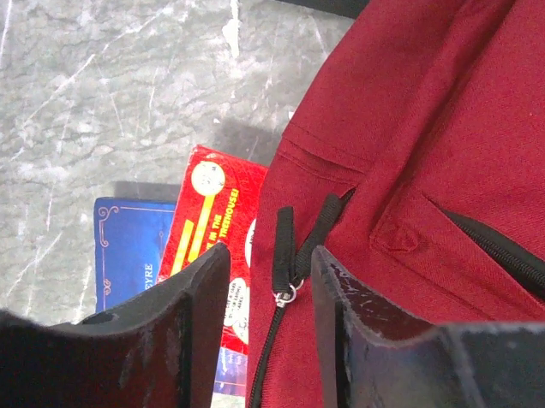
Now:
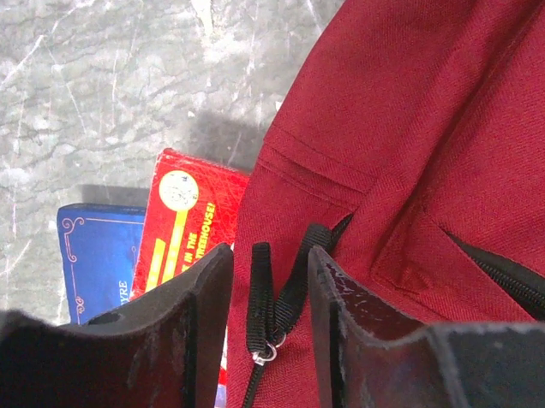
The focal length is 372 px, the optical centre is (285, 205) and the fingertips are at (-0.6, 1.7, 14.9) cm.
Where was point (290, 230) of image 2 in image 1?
[304, 205]
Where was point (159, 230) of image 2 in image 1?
[189, 212]
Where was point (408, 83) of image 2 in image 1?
[396, 92]
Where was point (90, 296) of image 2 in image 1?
[117, 278]
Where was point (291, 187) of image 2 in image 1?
[305, 171]
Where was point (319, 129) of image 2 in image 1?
[327, 126]
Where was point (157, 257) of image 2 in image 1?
[185, 236]
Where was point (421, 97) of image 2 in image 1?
[406, 102]
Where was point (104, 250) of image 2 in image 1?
[134, 235]
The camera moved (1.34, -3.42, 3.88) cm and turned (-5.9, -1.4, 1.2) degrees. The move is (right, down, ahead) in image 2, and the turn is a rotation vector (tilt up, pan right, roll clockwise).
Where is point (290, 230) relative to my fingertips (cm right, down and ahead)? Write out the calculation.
Match in image 1: (304, 205)
Lens distortion: small
Without the rotation = (304, 205) rotated by (5.9, 1.4, -1.2) degrees = (313, 166)
Disparity in y = 166 - 230 = -64 px
Pixels from centre = 166 - 205 = -39 px
Depth = (focal length × move down - pixels from centre × move ahead) / disparity = (372 × (-3.42) - (-39) × 3.88) / (-64) = (-1272.24 - (-151.32)) / (-64) = -1120.92 / (-64) = 17.5 cm
Right of the camera = (x - centre x) × depth / focal length = (290 - 285) × 17.5 / 372 = 0.2 cm
Down from the camera = (y - centre y) × depth / focal length = (230 - 205) × 17.5 / 372 = 1.2 cm
Offset = (right, down, depth) - fingertips = (0.2, 1.2, 17.5) - (-0.6, 1.7, 14.9) = (0.8, -0.5, 2.6) cm
Between the fingers? no
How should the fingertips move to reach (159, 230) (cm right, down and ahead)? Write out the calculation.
Match in image 1: (189, 212)
Lens distortion: small
Without the rotation = (189, 212) rotated by (5.9, 1.4, -1.2) degrees = (198, 176)
Disparity in y = 176 - 230 = -54 px
Pixels from centre = 176 - 205 = -29 px
Depth = (focal length × move down - pixels from centre × move ahead) / disparity = (372 × (-3.42) - (-29) × 3.88) / (-54) = (-1272.24 - (-112.52)) / (-54) = -1159.72 / (-54) = 21.5 cm
Right of the camera = (x - centre x) × depth / focal length = (159 - 285) × 21.5 / 372 = -7.3 cm
Down from the camera = (y - centre y) × depth / focal length = (230 - 205) × 21.5 / 372 = 1.4 cm
Offset = (right, down, depth) - fingertips = (-7.3, 1.4, 21.5) - (-0.6, 1.7, 14.9) = (-6.7, -0.3, 6.6) cm
Between the fingers? no
